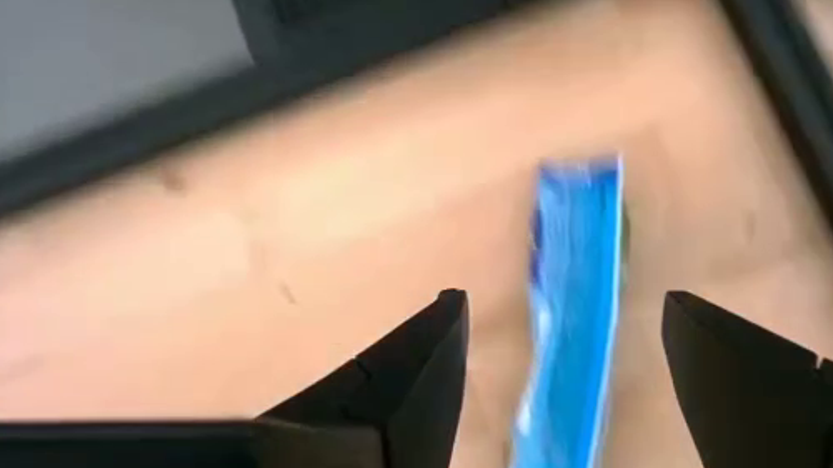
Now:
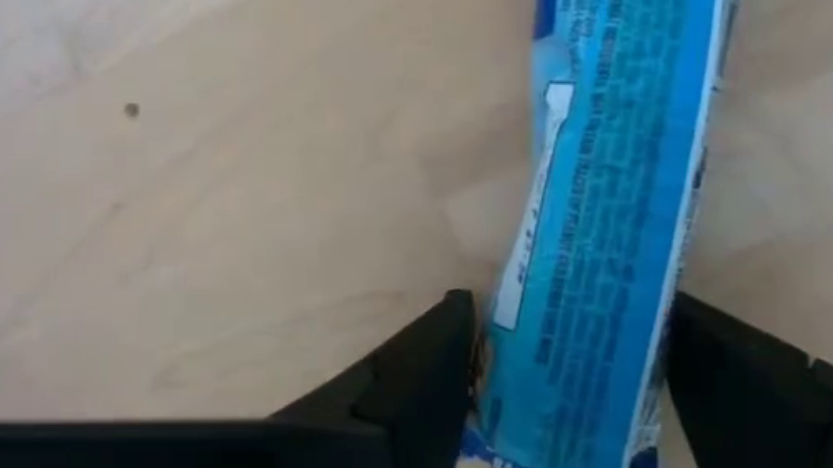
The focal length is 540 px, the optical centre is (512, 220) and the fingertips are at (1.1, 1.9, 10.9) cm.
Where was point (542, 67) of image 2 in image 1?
[535, 300]
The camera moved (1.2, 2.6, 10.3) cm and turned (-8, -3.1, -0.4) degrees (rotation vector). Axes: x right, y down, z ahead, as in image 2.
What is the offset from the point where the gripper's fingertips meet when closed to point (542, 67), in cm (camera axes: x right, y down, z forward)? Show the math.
In image 1: (535, 300)
Lens distortion: small
Corrected for the turn = (535, 300) rotated by (8, 3.1, 0.4) degrees = (564, 224)
Shift in y = 224 - 67 = 157 px
Pixels from centre = 224 - 220 = 4 px
Depth = (focal length * move down - pixels from centre * move ahead) / shift = (540 * 2.6 - 4 * 10.3) / 157 = (1404 - 41.2) / 157 = 1362.8 / 157 = 8.7 cm
Right of the camera = (x - centre x) * depth / focal length = (542 - 512) * 8.7 / 540 = 0.5 cm
Down from the camera = (y - centre y) * depth / focal length = (67 - 220) * 8.7 / 540 = -2.5 cm
Offset = (right, down, depth) - fingertips = (0.5, -2.5, 8.7) - (1.1, 1.9, 10.9) = (-0.6, -4.4, -2.2) cm
Between the fingers? no
